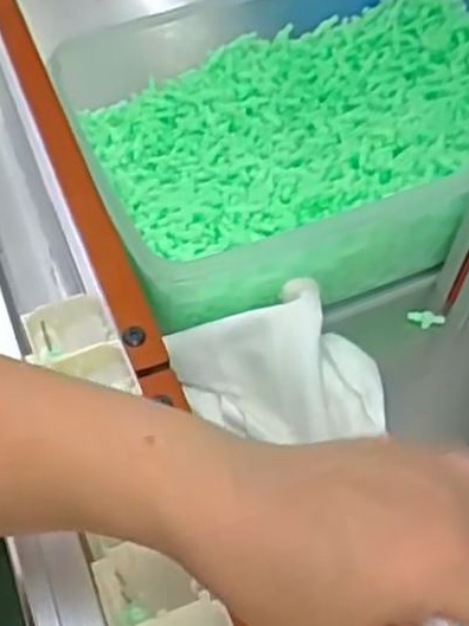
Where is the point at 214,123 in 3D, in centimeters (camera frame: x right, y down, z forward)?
(-1.6, -14.8, 63.6)

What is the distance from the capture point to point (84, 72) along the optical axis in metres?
0.622

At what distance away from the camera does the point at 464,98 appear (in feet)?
2.082

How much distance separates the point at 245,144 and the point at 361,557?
1.473ft

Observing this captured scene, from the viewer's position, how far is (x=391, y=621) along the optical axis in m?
0.227

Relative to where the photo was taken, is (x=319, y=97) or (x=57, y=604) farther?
(x=319, y=97)

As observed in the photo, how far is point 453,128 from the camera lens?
0.617 meters

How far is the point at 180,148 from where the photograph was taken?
63.9cm

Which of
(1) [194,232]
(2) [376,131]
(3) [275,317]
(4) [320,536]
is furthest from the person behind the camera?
(2) [376,131]

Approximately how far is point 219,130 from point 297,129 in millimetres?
67

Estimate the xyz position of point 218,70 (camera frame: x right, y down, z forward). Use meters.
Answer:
(-0.014, -0.195, 0.658)

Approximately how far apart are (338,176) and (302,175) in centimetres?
2.7

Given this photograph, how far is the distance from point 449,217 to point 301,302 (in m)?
0.128

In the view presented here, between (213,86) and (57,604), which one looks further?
(213,86)

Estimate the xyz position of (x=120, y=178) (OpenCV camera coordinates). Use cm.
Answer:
(-8.4, -9.8, 58.6)

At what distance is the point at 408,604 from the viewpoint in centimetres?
22.4

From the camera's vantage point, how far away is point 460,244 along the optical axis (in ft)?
1.919

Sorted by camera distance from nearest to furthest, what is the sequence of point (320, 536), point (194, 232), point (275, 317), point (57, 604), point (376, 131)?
point (320, 536) < point (57, 604) < point (275, 317) < point (194, 232) < point (376, 131)

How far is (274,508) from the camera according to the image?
236 mm

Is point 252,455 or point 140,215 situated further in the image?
point 140,215

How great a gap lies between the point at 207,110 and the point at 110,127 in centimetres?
7.8

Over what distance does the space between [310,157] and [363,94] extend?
93 mm

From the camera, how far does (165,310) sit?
532mm
